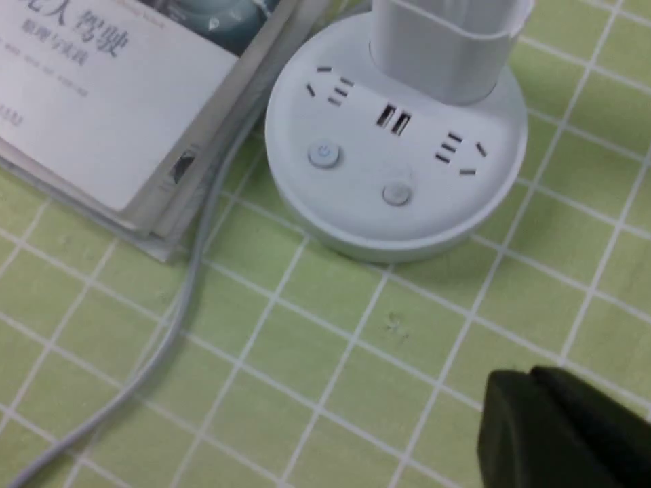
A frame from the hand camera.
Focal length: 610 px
what depth is point (399, 470) at Its depth is about 30.2 cm.
what depth is point (95, 308) at Its depth is about 32.9 cm.
what depth is point (575, 352) at Its depth is about 31.5 cm.
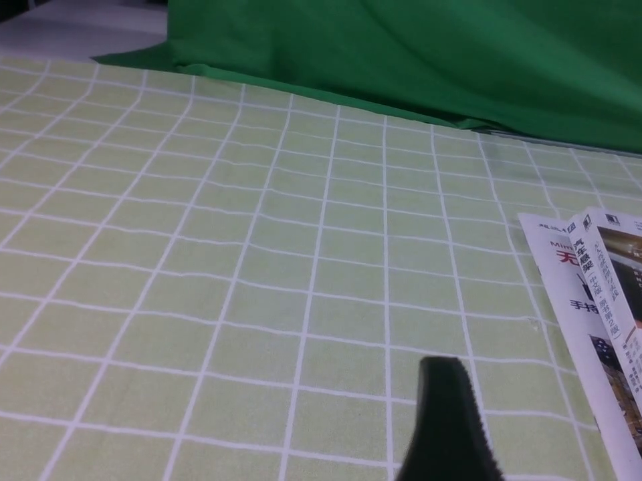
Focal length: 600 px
what depth is point (286, 56) at Its depth is about 61.3 cm.
what depth is point (128, 57) at Its depth is about 63.3 cm.
what depth is point (17, 337) at Its depth is about 30.2 cm.
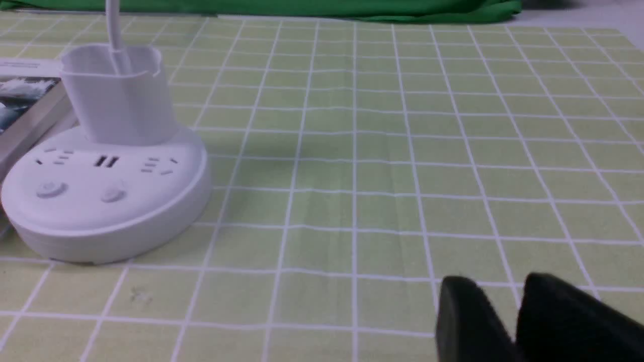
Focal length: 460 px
what depth is point (339, 57) at Its depth is about 51.6 cm.
what depth is point (482, 58) at Its depth is about 51.2 cm.
what depth is point (329, 152) at Its depth is about 38.3 cm.
